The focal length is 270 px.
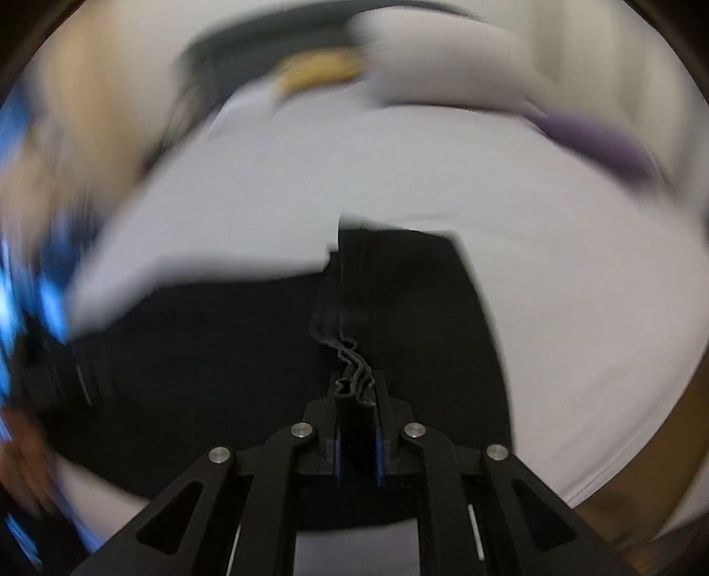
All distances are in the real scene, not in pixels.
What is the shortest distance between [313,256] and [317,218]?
77mm

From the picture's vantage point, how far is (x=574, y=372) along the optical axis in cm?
18.0

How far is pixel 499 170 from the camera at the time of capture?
0.408m

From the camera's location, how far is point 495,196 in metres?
0.349

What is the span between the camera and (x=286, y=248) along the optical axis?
316mm

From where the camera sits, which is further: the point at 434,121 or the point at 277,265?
the point at 434,121

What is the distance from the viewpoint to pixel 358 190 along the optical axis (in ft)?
1.259

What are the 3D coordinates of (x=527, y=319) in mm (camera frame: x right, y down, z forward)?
(162, 14, 220)

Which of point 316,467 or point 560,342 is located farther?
point 560,342

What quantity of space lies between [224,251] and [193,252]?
0.064 m

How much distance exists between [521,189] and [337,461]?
478 millimetres

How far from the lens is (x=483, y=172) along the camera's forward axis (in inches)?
15.87

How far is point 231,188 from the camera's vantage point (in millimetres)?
472

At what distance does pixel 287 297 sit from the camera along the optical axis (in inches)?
8.83

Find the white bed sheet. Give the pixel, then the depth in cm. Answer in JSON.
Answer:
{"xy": [554, 288], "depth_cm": 23.7}

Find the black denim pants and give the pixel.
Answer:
(399, 310)

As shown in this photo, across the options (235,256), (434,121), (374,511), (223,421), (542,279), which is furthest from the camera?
(434,121)

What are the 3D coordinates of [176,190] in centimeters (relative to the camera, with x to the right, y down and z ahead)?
(-49.2, -31.4, 57.1)

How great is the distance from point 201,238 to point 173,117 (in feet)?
6.877
